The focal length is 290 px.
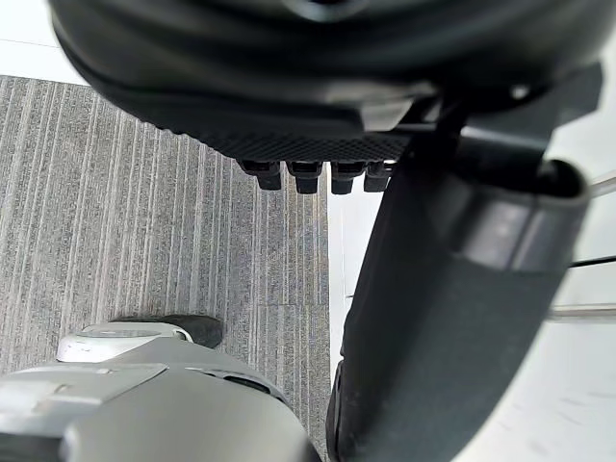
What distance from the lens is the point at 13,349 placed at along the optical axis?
459mm

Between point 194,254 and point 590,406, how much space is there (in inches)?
22.50

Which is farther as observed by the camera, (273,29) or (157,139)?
(157,139)

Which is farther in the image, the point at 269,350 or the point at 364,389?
the point at 269,350

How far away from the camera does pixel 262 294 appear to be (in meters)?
0.582

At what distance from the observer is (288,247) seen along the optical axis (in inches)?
24.13

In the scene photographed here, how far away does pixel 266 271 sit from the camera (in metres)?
0.591

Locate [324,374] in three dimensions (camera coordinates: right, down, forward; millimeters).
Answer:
(7, 266, 589)

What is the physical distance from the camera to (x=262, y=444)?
0.065 meters

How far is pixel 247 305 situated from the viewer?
57.0 centimetres

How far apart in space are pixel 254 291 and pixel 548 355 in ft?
1.592

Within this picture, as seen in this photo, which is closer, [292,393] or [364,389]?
[364,389]

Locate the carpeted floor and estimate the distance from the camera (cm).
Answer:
(144, 211), 54.9 cm

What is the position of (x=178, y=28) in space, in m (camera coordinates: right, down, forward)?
(-0.020, -0.031, 0.040)

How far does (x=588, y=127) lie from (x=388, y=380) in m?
0.197

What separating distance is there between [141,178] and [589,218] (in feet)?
2.134

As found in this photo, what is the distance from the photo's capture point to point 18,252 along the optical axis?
1.582 ft

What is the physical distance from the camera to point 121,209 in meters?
0.539
